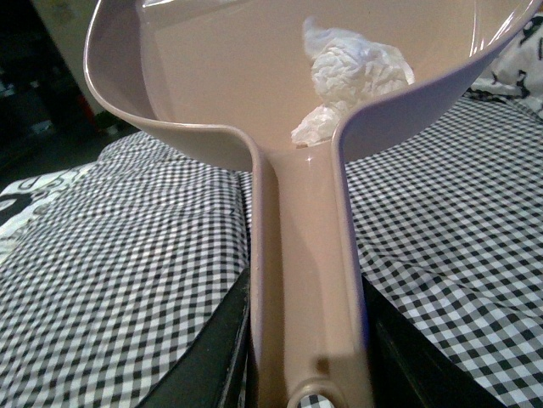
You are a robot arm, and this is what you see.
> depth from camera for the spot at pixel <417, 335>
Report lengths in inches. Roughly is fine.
about 3 in
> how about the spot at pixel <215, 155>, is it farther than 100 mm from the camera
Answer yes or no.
yes
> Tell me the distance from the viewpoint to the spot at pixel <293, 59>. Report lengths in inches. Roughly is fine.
about 8 in
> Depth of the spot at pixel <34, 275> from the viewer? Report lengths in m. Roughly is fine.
about 0.58 m
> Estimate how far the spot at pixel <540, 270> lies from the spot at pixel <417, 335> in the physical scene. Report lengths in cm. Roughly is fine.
about 49 cm
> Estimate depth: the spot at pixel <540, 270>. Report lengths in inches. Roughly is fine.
about 17 in
